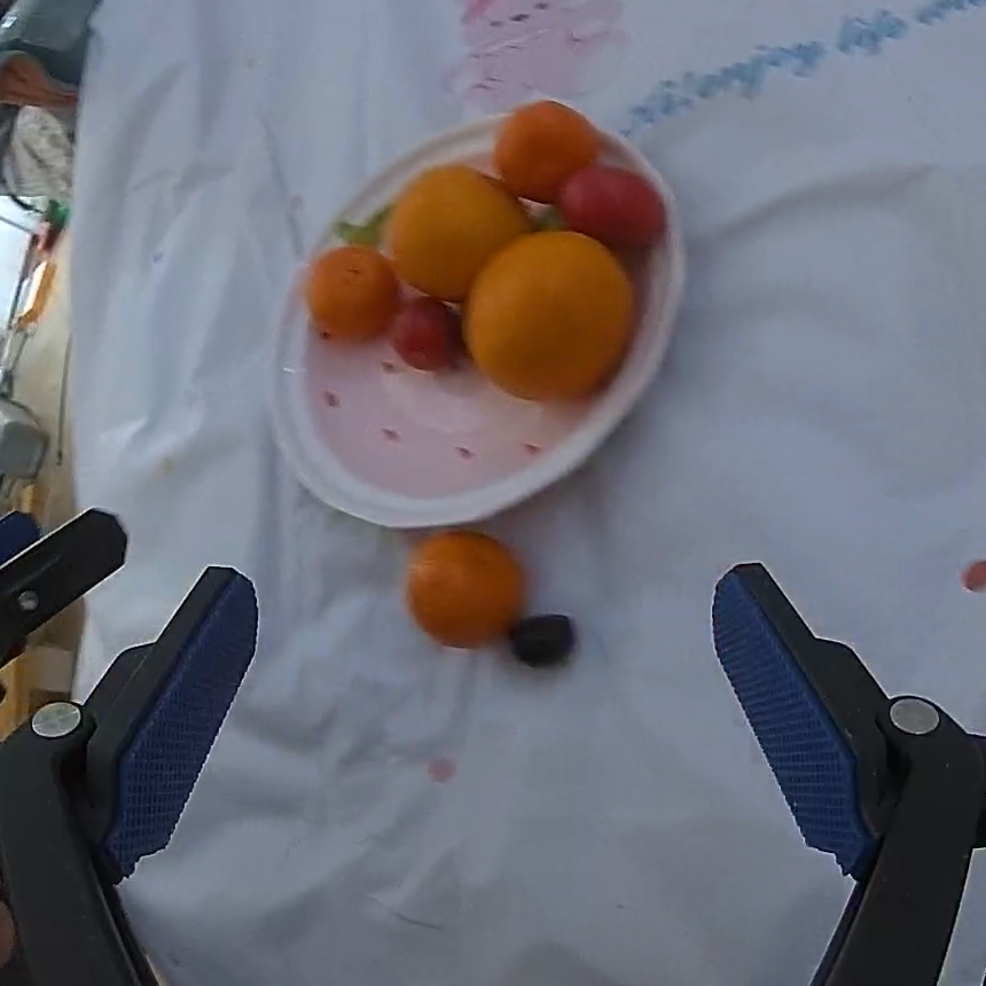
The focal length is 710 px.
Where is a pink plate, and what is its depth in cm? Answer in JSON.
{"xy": [400, 446], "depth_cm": 30.4}
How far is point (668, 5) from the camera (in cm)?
29.9
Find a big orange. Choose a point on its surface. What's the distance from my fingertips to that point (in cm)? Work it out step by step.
Where the fingertips would meet: at (491, 584), depth ≈ 12.9 cm
Big orange: at (547, 322), depth ≈ 23.5 cm
Ahead = object depth − fingertip depth = 23.5 − 12.9 = 10.6 cm
Right of the fingertips ≈ 2.0 cm
Down from the fingertips ≈ -5.9 cm
Straight-line distance = √(ahead² + right² + down²) = √(10.6² + 2.0² + (-5.9)²) = 12.3 cm
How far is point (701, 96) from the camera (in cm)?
27.4
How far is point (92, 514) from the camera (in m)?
0.174
